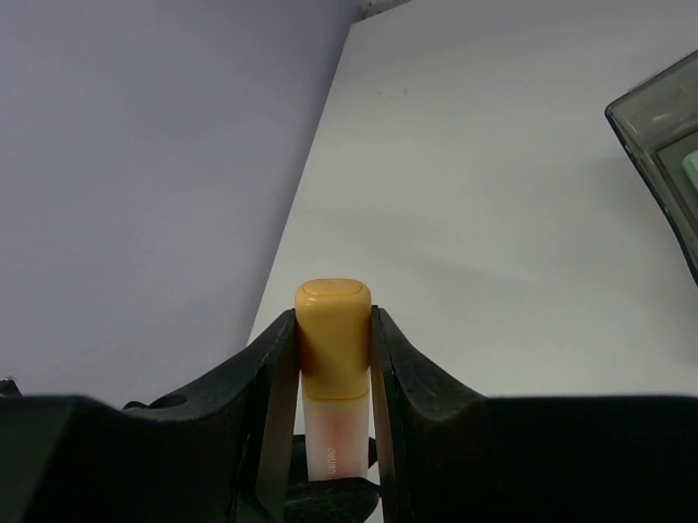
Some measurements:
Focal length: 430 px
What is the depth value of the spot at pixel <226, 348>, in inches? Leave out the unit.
27.2
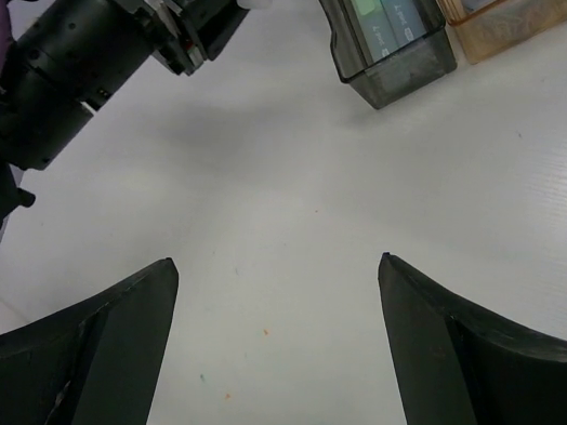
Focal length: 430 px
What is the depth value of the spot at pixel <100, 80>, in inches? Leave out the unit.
9.8
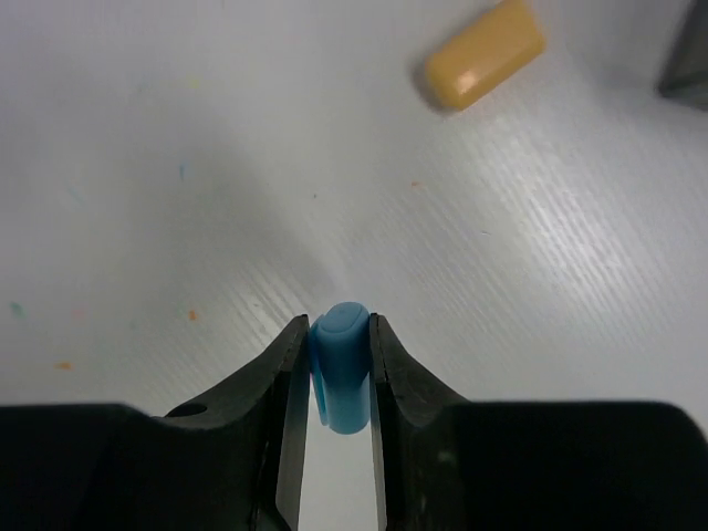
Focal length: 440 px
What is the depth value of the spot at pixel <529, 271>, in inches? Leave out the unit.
7.7
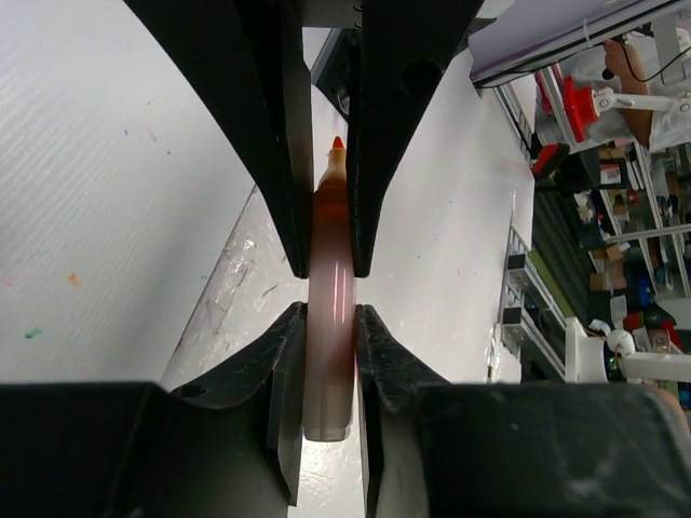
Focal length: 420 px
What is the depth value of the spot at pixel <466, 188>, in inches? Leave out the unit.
26.8
